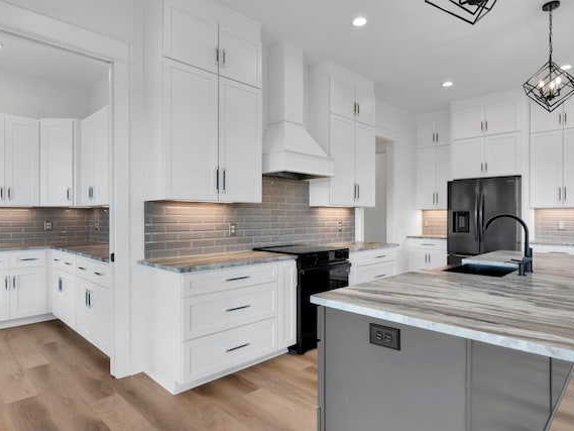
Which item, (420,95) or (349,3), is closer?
(349,3)

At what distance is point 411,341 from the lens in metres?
1.23

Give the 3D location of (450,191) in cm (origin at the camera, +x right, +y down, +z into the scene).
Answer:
(239, -35, 525)

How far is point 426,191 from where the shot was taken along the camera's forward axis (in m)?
5.89

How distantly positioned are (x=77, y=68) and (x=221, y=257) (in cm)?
289

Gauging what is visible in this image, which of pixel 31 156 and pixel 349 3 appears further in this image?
pixel 31 156

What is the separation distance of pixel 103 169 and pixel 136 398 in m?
2.35

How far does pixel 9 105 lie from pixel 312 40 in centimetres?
348

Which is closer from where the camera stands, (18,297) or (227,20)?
(227,20)

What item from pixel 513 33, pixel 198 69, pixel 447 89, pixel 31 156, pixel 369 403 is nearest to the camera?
pixel 369 403

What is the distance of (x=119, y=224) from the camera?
2.60 m

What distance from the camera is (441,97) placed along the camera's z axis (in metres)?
5.13

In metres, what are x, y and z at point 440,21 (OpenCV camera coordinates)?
(1.33, -1.68, 3.12)

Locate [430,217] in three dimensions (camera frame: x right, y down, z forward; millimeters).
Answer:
(2422, 34, 6073)

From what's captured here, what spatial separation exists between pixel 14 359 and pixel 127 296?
4.25 ft

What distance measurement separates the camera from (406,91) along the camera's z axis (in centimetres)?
490

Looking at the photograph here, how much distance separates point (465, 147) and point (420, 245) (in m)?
1.62

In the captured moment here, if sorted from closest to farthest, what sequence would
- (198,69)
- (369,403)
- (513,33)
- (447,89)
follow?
(369,403)
(198,69)
(513,33)
(447,89)

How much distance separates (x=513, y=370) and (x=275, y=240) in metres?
2.64

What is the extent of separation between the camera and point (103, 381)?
257 cm

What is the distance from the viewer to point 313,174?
362 cm

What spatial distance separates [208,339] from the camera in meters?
2.50

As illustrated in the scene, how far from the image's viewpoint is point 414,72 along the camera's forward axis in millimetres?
4238
